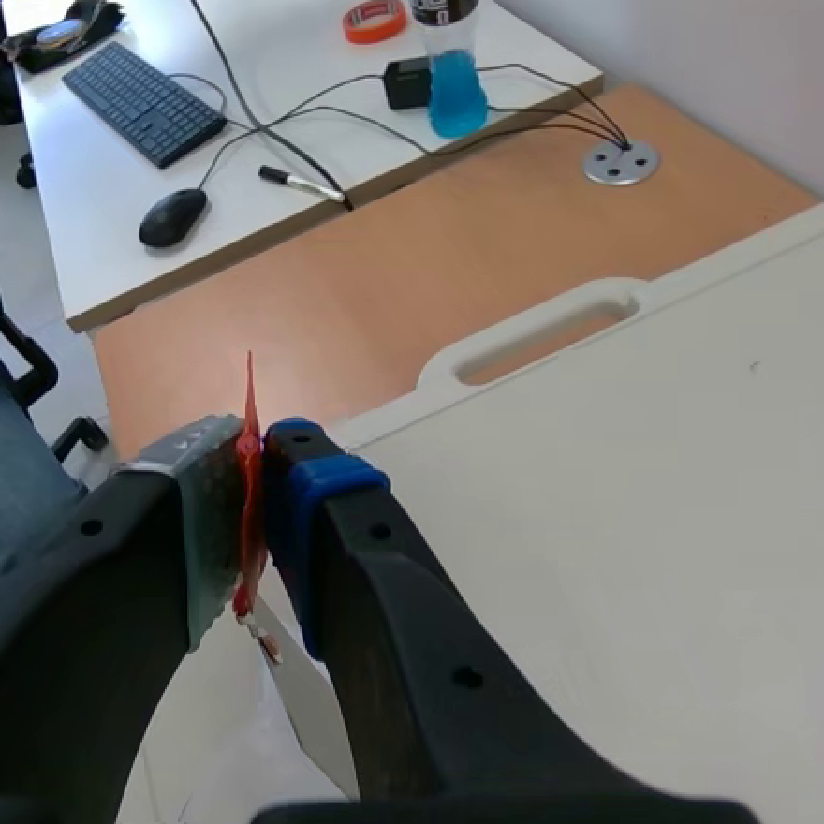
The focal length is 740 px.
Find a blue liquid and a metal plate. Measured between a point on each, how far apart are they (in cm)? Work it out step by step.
Blue liquid: at (457, 105), depth ~ 84.8 cm
Metal plate: at (607, 165), depth ~ 77.5 cm
Offset across the image ~ 17.5 cm
Depth offset = 84.8 - 77.5 = 7.3 cm
Total distance = sqrt(offset across the image**2 + depth offset**2) = sqrt(17.5**2 + 7.3**2) = 19.0 cm
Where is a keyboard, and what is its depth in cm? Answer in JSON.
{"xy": [161, 118], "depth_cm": 103.3}
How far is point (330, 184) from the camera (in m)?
0.86
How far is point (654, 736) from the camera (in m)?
0.27
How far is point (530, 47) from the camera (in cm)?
92.9
